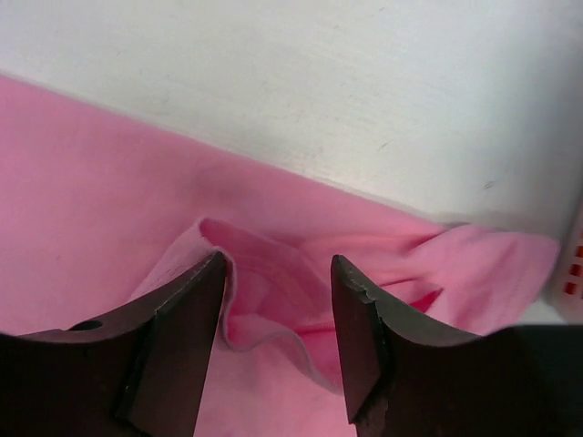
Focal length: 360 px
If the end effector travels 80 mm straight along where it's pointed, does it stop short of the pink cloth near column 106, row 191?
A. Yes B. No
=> B
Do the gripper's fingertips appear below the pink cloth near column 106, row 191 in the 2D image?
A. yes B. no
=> A
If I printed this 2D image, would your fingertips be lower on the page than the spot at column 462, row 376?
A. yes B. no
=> B
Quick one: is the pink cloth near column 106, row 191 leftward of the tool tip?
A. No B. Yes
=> B
